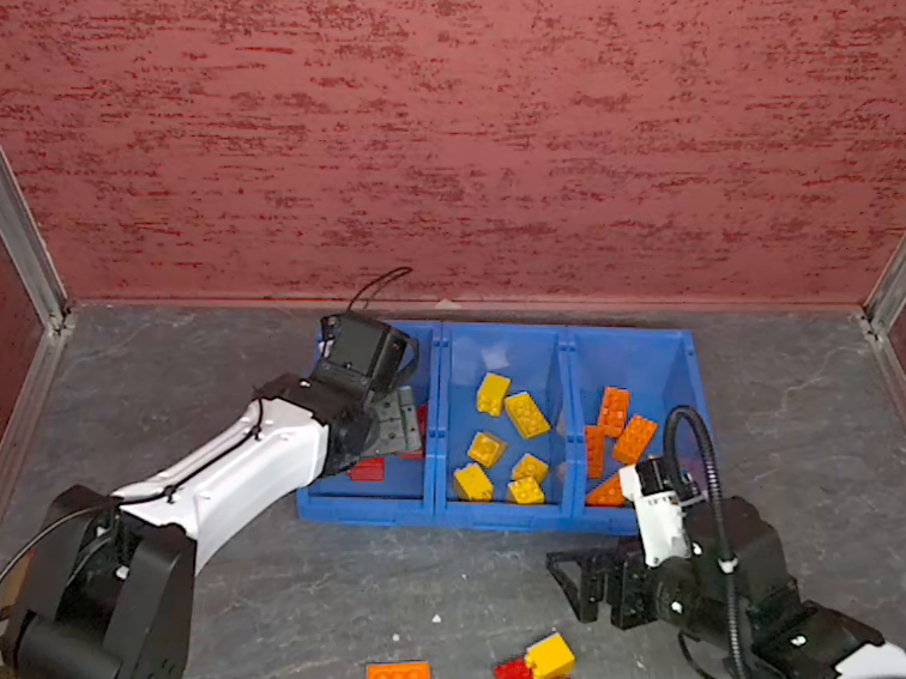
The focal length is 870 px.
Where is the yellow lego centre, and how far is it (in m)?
(550, 658), 0.891 m
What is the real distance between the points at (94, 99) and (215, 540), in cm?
67.9
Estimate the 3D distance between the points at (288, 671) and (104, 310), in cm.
61.7
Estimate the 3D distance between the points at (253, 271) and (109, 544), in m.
0.74
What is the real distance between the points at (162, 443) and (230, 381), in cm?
13.0
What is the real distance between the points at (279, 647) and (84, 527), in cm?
46.0
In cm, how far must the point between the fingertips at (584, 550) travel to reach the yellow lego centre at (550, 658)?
12.6
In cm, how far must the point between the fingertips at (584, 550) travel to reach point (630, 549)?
9.5
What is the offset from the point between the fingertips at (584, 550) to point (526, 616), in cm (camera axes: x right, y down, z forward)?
-4.6, 9.0, 9.8
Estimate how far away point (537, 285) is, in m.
1.25
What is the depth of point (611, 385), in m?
1.13
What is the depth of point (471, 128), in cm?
103.7
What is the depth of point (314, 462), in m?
0.67
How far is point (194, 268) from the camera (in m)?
1.23
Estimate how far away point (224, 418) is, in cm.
111.7
